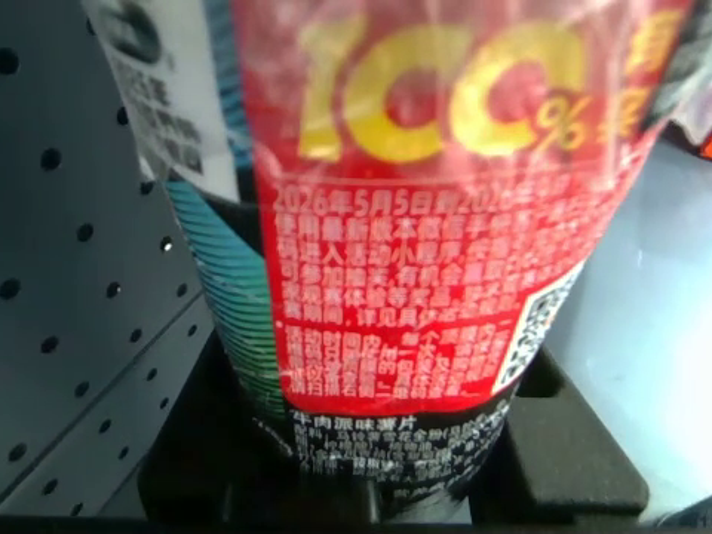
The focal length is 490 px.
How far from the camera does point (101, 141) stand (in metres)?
0.125

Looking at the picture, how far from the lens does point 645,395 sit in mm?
258

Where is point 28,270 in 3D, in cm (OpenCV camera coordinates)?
(-8.4, 0.1, 11.9)

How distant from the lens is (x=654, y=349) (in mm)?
281

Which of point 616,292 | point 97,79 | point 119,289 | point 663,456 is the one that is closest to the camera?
point 97,79

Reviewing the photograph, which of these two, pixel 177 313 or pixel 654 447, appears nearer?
pixel 177 313

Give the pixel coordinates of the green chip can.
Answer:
(411,223)

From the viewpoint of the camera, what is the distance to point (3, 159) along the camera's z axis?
10.3 cm

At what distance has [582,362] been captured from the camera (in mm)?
269

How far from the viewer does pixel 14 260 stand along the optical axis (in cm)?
11.4

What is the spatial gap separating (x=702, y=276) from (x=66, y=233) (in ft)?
1.194

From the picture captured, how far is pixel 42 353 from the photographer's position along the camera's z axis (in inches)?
5.23

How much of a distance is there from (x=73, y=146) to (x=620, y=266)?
32.4 centimetres

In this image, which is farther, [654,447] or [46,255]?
[654,447]

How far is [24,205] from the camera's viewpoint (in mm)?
111

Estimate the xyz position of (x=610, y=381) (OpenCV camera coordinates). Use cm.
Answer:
(13.3, 6.0, 26.2)

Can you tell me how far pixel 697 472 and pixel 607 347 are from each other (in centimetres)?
7.1
